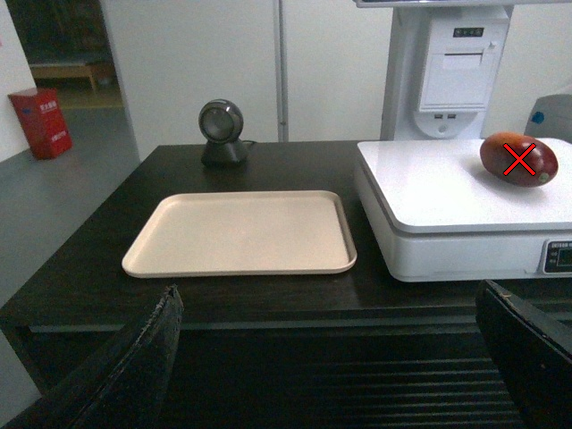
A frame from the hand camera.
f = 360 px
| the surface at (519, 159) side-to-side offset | right 10 inches |
